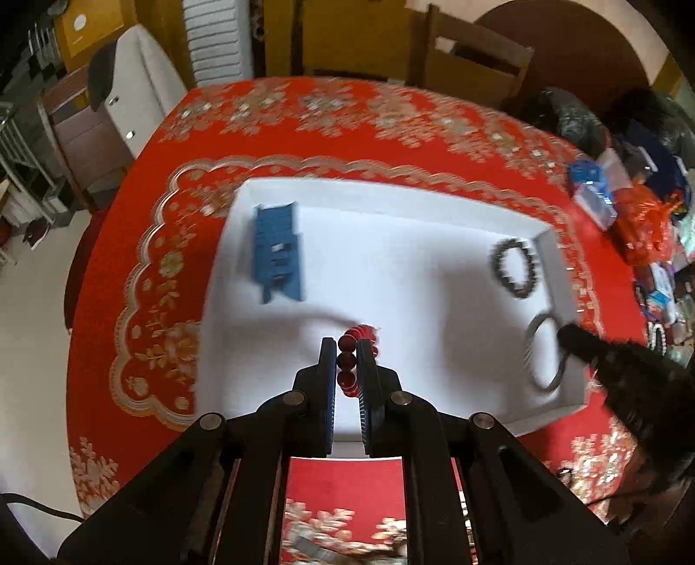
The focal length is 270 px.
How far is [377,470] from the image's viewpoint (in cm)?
16.4

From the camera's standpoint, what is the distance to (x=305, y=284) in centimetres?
21.3

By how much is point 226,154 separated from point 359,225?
18.4 cm

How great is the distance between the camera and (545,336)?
0.720 ft

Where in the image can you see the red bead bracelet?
(356,337)

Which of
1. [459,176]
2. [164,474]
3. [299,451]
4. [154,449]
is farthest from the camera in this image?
[459,176]

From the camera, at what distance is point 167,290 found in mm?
199

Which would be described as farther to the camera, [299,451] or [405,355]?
[405,355]

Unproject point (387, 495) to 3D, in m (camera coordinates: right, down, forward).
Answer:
(0.033, 0.161, 0.155)

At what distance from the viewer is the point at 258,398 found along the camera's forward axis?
6.83 inches

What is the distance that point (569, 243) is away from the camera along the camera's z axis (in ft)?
0.93

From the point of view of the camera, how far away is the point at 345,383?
13.0 centimetres

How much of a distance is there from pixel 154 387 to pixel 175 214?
0.557 feet

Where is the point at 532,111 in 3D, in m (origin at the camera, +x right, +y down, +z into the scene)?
(0.596, -0.549, 0.554)

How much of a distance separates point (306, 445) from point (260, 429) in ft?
0.04

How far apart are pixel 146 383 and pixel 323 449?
193mm

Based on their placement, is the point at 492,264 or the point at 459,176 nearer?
the point at 492,264

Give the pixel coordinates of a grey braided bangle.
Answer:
(541,356)

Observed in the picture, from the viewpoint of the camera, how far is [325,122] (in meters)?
0.31

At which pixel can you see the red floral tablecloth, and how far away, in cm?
[130,270], 20.1 cm
